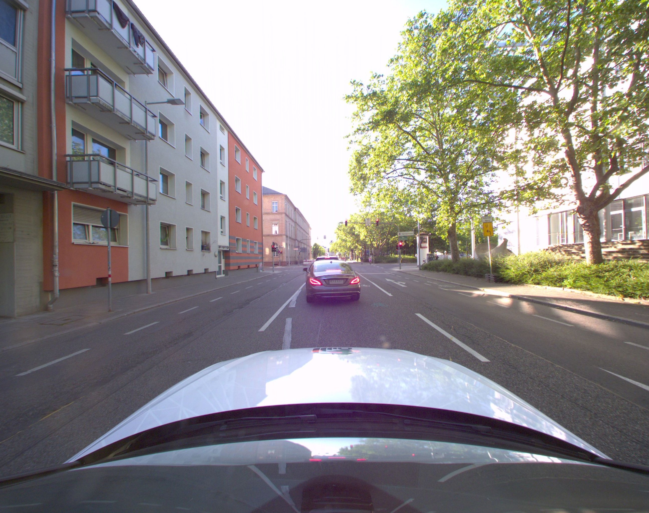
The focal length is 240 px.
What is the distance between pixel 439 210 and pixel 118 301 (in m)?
18.3

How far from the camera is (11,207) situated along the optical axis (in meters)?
6.73

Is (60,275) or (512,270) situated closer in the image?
(60,275)

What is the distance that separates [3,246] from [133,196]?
3517mm

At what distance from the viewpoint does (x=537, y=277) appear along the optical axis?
10318mm

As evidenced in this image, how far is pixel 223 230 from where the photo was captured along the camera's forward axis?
1962 cm

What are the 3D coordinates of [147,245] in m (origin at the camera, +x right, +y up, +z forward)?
(-8.19, 0.44, 10.98)

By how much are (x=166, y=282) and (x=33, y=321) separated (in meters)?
6.29

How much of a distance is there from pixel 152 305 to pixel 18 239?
3.75 m

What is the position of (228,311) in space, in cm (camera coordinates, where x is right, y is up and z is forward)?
(-304, -170, 736)

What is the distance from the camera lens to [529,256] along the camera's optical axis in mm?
11509

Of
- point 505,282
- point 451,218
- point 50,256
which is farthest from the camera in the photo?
point 451,218

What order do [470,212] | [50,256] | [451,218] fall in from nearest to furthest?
1. [50,256]
2. [451,218]
3. [470,212]

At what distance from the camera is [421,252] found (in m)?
29.8

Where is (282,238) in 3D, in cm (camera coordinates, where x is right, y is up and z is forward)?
(-890, 311, 4656)

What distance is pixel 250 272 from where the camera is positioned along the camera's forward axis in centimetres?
2559

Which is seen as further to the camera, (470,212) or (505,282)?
(470,212)

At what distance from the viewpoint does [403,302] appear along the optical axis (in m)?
7.89

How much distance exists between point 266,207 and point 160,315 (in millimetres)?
41663

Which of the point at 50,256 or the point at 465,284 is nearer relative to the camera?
the point at 50,256

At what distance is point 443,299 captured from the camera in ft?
28.0

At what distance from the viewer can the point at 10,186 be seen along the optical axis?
656 cm

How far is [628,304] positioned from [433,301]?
5056mm
